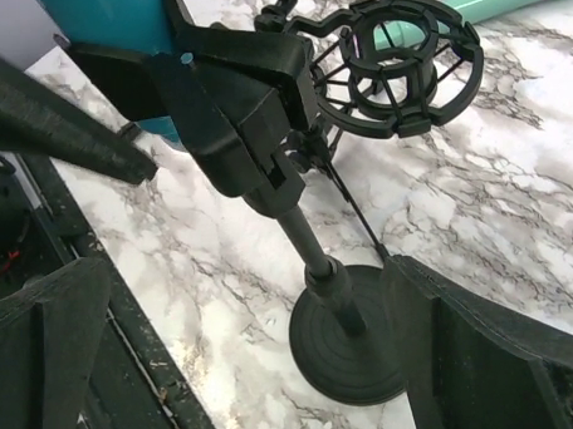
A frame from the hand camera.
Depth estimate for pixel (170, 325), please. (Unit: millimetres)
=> 445mm
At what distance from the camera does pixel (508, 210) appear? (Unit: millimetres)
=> 414mm
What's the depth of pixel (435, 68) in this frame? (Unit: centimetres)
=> 26.7cm
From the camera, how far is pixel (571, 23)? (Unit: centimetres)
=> 47.7cm
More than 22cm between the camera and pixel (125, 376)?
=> yep
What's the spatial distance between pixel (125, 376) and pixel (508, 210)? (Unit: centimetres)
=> 36.0cm
